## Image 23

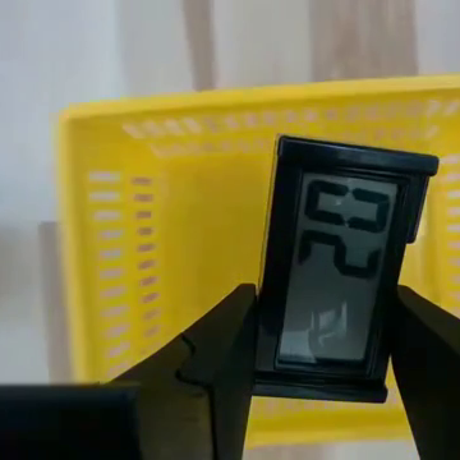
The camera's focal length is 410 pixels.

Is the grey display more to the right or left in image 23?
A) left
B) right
B
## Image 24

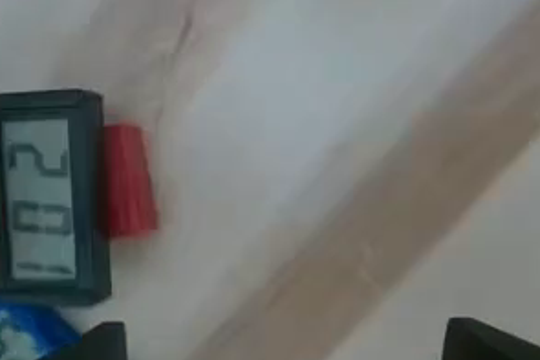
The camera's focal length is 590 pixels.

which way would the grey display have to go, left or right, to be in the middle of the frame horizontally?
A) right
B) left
A
